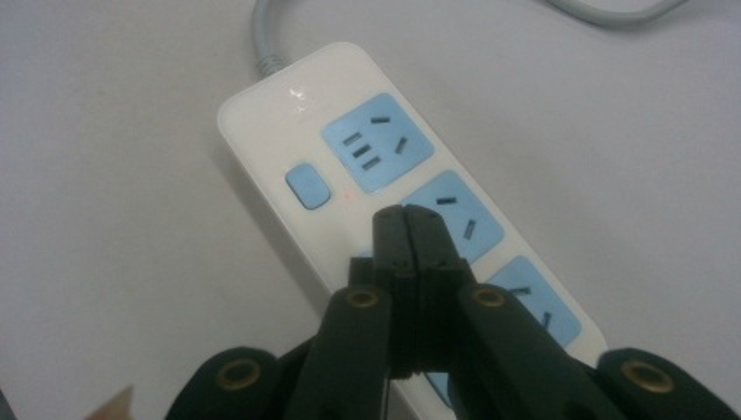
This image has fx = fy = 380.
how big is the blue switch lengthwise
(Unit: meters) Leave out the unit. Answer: 0.018
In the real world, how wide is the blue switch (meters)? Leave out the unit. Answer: 0.011
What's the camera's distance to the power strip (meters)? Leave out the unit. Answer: 0.140
